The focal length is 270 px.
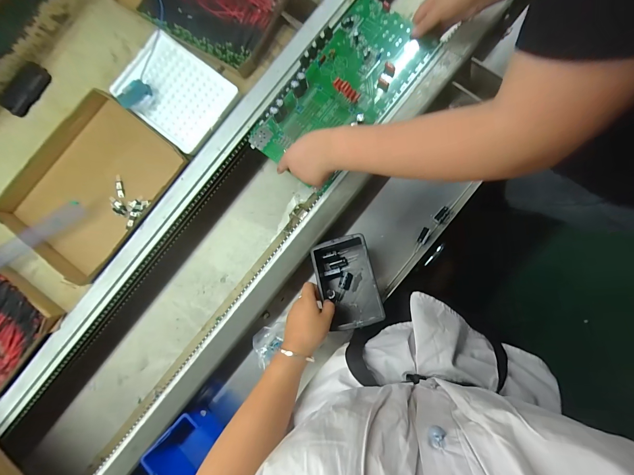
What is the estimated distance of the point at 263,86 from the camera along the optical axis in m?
0.505

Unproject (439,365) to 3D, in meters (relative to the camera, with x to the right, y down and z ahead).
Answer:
(0.133, 0.140, 0.297)

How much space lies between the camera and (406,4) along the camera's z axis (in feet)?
2.021

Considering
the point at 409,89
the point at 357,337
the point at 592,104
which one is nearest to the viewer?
the point at 592,104

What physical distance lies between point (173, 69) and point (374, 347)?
0.612 metres

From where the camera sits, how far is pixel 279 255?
49.3 cm

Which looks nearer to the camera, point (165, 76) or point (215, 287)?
point (165, 76)

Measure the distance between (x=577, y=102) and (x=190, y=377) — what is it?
0.622m

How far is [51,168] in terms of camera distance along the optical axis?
50.5 centimetres

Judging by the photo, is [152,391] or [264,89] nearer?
[264,89]

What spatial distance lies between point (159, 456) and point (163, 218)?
1.453 ft

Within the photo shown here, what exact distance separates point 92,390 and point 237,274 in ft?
1.424

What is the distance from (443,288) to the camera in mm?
943

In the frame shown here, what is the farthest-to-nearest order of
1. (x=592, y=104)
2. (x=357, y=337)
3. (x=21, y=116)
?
(x=21, y=116) → (x=357, y=337) → (x=592, y=104)

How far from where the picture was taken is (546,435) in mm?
148

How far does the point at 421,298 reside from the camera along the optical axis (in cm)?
36.4

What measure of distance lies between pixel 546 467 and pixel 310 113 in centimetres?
52.5

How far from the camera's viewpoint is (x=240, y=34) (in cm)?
51.2

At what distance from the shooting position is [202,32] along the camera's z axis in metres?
0.512

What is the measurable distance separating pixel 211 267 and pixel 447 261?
749 mm

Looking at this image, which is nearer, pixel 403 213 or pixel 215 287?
pixel 403 213

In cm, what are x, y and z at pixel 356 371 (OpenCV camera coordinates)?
(4.6, 15.7, 32.0)

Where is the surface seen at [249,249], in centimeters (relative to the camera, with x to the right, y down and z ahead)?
(-15.2, 2.8, 61.5)
